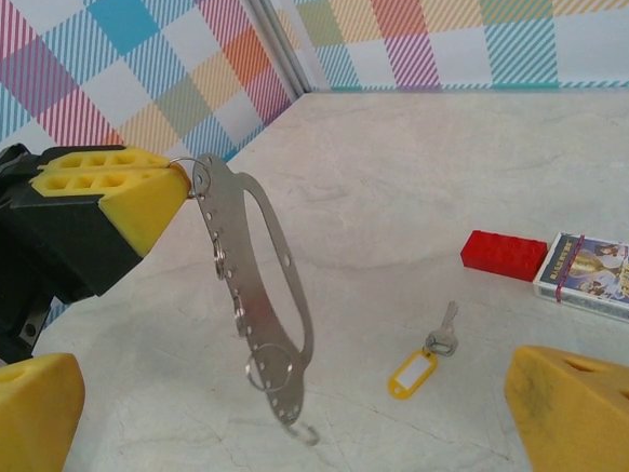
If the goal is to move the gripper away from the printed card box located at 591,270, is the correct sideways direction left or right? left
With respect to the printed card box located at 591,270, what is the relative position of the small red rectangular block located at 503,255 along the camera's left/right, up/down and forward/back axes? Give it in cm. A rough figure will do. left 5cm, up 1cm, forward 5cm
